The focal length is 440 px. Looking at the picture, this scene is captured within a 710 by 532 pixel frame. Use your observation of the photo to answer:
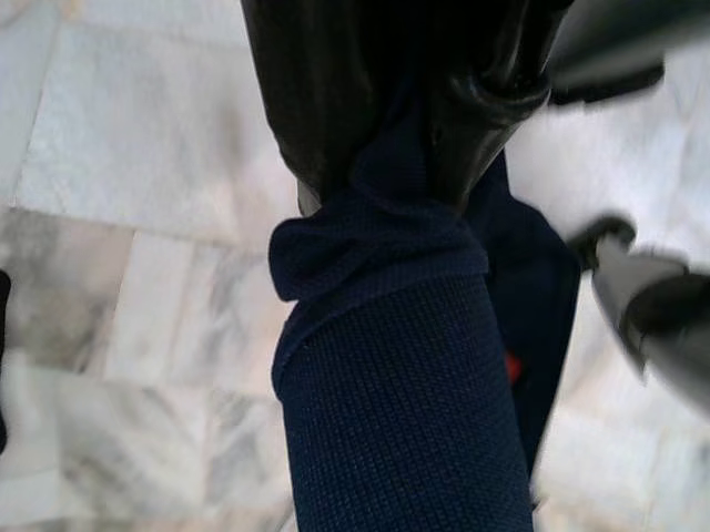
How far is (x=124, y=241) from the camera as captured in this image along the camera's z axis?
2.497 ft

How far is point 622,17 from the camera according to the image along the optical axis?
0.648 ft

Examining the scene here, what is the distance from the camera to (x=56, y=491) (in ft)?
2.959

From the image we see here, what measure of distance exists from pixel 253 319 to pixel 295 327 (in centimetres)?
71.7

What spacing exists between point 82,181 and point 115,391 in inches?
15.45

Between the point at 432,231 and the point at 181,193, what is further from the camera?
the point at 181,193

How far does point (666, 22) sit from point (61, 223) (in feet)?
2.844

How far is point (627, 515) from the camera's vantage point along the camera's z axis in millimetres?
815

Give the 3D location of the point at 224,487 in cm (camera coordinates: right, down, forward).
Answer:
(-25.7, 42.0, 86.0)

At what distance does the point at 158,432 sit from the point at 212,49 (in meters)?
0.695

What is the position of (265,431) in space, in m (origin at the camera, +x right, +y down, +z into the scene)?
(-0.169, 0.298, 0.826)

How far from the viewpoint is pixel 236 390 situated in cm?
80.8

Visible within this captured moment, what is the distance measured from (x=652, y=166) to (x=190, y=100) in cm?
72.1

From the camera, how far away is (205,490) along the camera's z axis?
0.866 metres

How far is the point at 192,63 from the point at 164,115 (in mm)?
94

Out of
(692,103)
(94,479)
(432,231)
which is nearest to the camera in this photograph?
(432,231)

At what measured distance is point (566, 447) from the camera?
2.602ft

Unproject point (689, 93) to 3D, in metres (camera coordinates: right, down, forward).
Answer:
(0.483, -0.260, 0.636)

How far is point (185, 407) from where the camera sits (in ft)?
2.705

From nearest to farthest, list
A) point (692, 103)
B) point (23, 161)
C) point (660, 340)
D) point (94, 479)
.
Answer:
point (660, 340) < point (692, 103) < point (23, 161) < point (94, 479)

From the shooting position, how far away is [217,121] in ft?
2.337

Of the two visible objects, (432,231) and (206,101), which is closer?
(432,231)
